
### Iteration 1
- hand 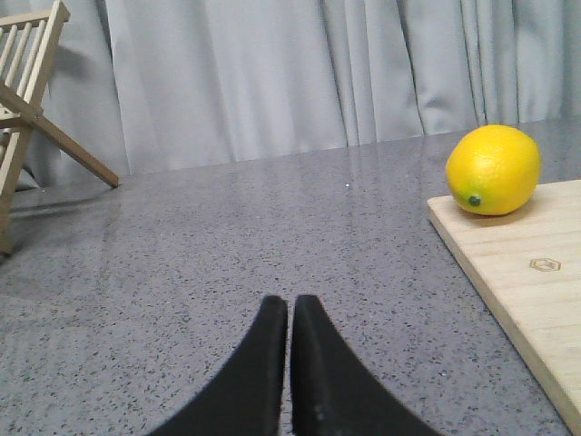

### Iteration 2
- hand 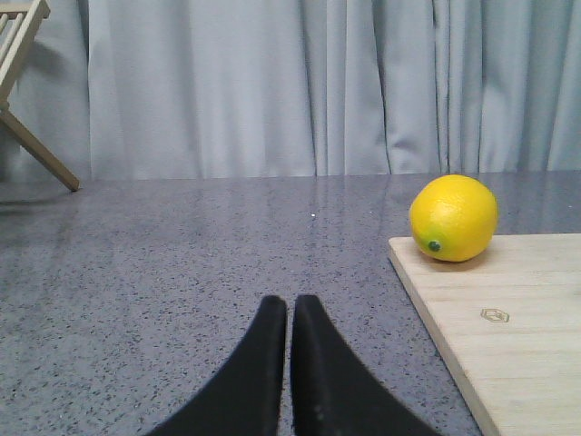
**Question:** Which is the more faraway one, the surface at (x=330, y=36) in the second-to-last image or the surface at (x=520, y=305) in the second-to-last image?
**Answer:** the surface at (x=330, y=36) in the second-to-last image

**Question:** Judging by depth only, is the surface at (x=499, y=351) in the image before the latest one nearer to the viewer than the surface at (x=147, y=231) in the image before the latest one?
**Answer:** yes

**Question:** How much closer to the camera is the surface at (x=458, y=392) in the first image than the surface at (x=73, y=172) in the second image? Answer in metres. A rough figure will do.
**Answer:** 0.53 m

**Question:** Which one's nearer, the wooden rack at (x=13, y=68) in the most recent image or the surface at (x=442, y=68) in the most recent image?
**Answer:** the wooden rack at (x=13, y=68) in the most recent image

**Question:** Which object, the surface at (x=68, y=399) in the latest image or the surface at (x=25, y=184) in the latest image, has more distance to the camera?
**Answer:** the surface at (x=25, y=184) in the latest image

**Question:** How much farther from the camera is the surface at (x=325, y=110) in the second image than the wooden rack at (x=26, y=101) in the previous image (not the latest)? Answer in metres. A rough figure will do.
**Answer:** 0.17 m

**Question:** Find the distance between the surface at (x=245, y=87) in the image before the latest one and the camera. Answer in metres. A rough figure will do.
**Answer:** 0.73 m

